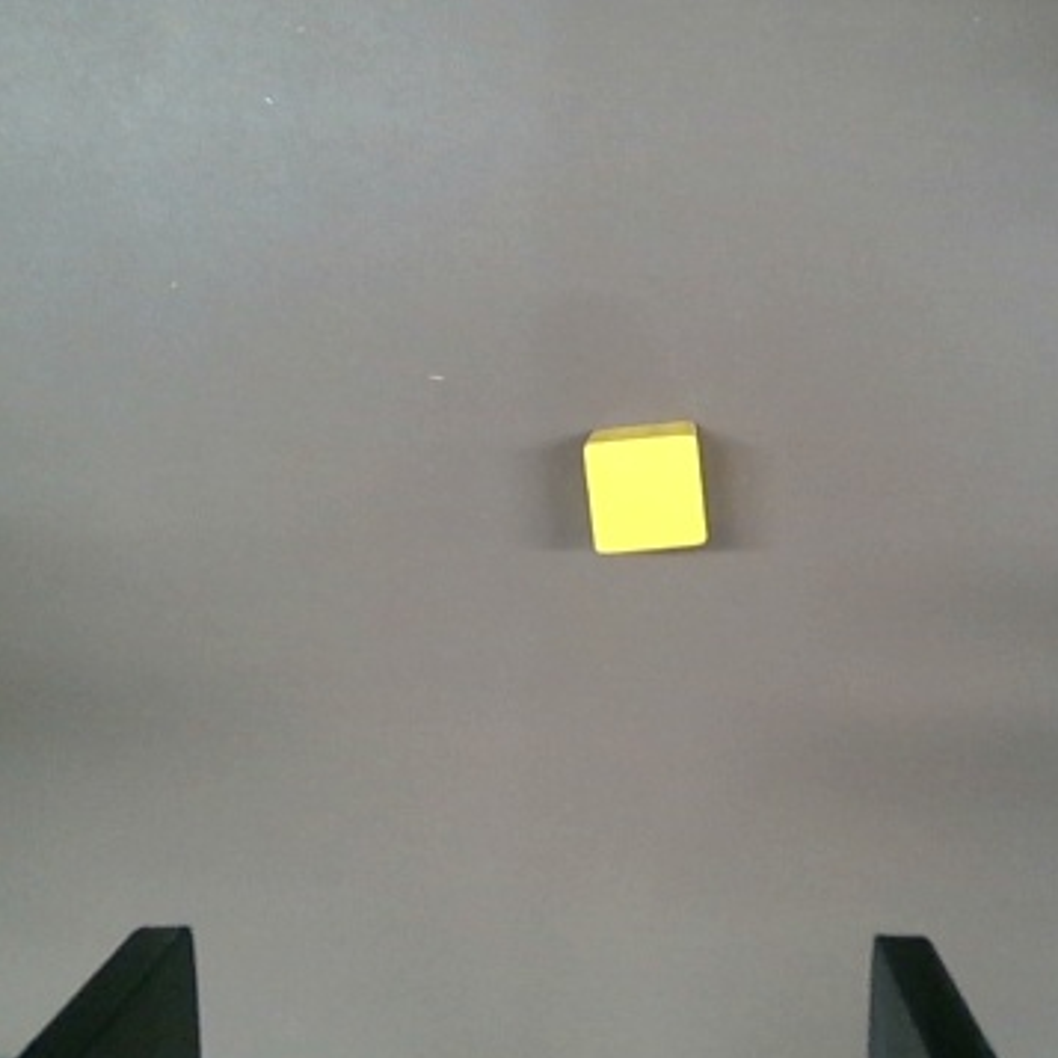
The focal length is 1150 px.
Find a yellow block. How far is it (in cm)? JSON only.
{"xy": [644, 469], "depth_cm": 50.2}
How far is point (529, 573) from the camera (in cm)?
56.6
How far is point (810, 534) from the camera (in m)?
0.554
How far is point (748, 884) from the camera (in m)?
0.598
